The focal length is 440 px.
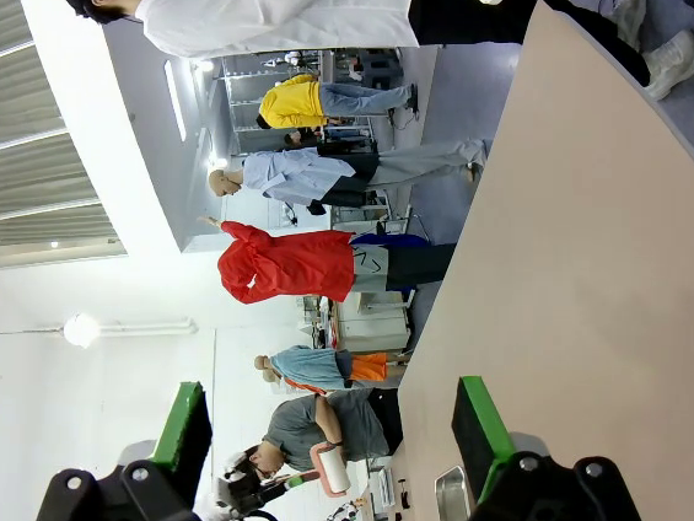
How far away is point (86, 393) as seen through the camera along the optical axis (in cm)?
459.2

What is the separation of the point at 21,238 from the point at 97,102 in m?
2.414

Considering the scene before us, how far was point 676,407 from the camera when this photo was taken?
0.256 m

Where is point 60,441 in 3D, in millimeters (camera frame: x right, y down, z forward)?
(-3283, 2063, 4062)

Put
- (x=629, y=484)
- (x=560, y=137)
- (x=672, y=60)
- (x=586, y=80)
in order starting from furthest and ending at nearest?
(x=672, y=60) > (x=560, y=137) > (x=586, y=80) > (x=629, y=484)

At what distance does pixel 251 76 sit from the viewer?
16.010 feet

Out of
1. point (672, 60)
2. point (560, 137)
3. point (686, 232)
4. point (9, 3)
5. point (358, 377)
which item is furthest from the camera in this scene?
point (358, 377)

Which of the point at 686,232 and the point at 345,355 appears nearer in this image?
the point at 686,232

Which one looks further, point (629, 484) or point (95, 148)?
point (95, 148)

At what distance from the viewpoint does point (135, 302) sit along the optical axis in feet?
16.067

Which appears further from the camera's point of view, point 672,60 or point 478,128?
point 478,128

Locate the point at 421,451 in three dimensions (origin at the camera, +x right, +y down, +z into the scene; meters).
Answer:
(0.190, 0.477, 1.036)

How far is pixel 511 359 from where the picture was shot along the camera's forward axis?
55.6cm

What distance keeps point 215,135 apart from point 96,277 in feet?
6.844

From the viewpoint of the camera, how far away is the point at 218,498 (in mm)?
916

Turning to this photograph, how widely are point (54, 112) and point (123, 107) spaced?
839 millimetres

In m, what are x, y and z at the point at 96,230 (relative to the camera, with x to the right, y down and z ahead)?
(-2.612, -0.330, 4.139)

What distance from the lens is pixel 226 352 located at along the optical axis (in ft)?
19.634

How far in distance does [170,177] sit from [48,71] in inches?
59.70

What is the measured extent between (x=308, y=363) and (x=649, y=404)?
4.509m

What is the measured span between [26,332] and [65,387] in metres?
0.836

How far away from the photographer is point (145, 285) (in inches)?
184.16

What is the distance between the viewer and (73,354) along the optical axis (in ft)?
15.789
